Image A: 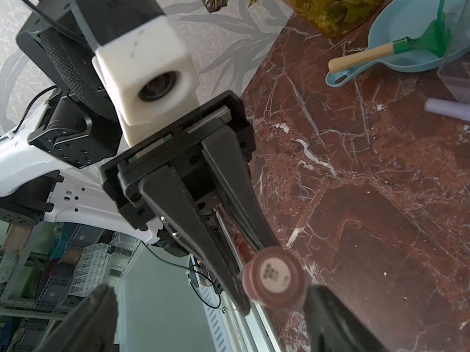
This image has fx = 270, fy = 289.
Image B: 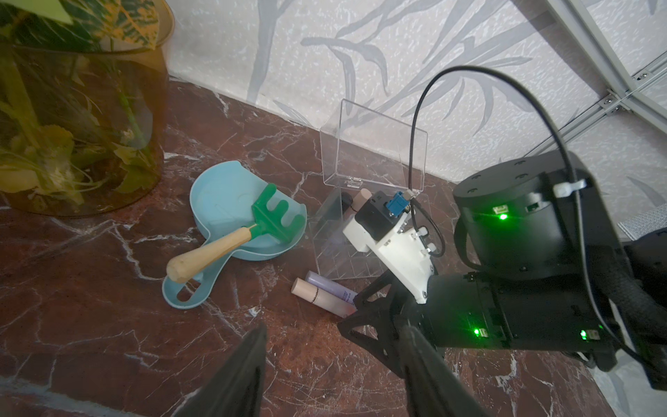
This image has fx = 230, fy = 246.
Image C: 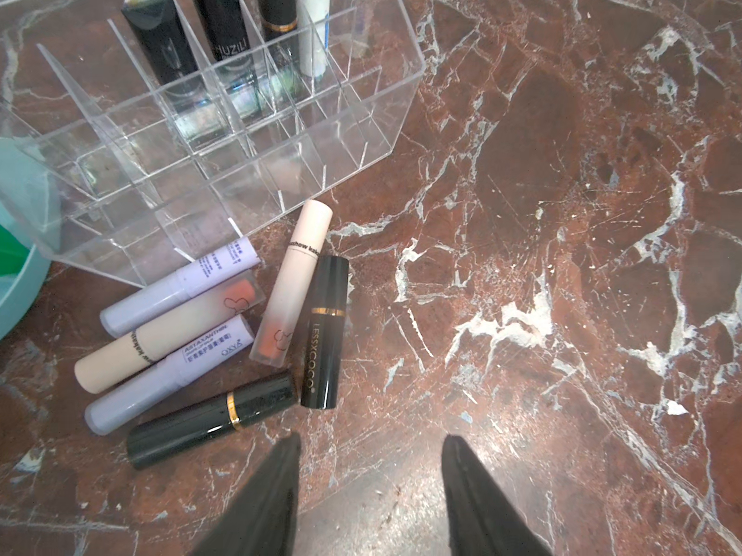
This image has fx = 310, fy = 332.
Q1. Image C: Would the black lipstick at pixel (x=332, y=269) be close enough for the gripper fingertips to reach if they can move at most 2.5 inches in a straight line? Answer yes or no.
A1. No

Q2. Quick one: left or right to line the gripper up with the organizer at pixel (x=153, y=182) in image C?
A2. Left

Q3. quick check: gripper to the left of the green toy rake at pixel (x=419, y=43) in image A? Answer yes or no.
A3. Yes

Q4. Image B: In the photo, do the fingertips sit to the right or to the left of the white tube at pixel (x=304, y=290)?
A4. Right

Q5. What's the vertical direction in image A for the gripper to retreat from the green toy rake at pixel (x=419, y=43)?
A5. Down

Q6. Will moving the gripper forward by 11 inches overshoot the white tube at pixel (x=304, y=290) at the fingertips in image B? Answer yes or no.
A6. Yes

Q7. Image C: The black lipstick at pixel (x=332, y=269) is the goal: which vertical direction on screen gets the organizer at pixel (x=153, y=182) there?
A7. Down

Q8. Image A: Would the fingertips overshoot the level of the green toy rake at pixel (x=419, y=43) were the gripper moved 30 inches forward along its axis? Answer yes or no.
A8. Yes

